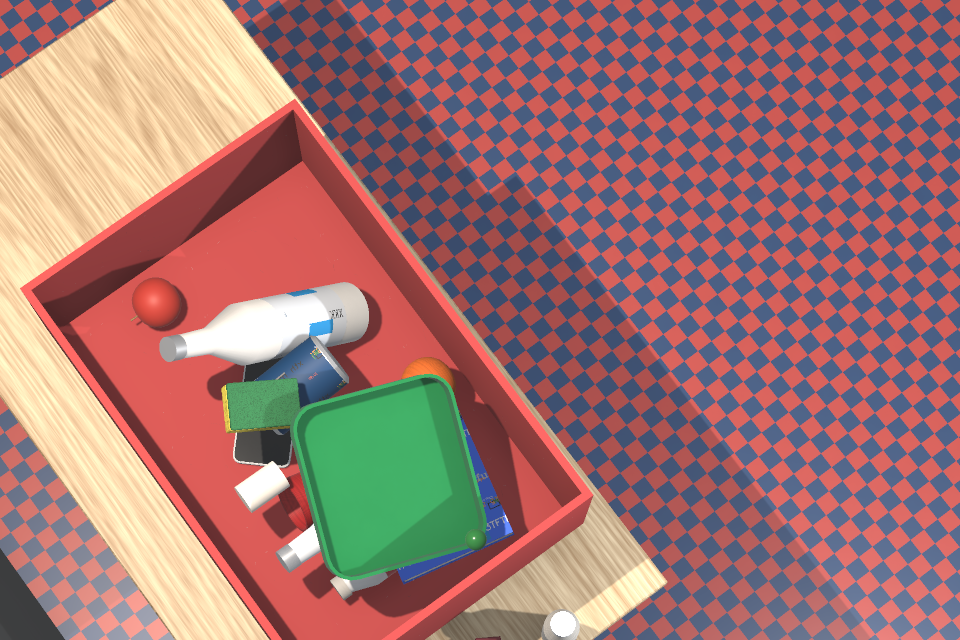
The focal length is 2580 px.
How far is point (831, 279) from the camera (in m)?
4.249
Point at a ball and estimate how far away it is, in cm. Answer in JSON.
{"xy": [475, 539], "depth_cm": 305.3}
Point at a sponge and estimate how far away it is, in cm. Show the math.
Pixel: (260, 405)
Edges: (223, 408), (299, 402)
Span in the image = sqrt((299 - 223)**2 + (408 - 402)**2) = 76 px
Physical span ~ 9.2 cm
Depth = focal length * physical span / span in the image = 2580 * 9.2 / 76 = 312.3 cm
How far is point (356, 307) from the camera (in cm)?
321.4
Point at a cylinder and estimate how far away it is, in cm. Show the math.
Pixel: (262, 486)
Edges: (242, 500), (281, 473)
Span in the image = sqrt((281 - 242)**2 + (500 - 473)**2) = 47 px
Physical span ~ 5.7 cm
Depth = focal length * physical span / span in the image = 2580 * 5.7 / 47 = 312.9 cm
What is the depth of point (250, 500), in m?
3.081
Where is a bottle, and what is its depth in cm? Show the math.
Pixel: (275, 325)
Edges: (258, 299), (270, 359)
Span in the image = sqrt((270 - 258)**2 + (359 - 299)**2) = 61 px
Physical span ~ 7.4 cm
Depth = focal length * physical span / span in the image = 2580 * 7.4 / 61 = 313.0 cm
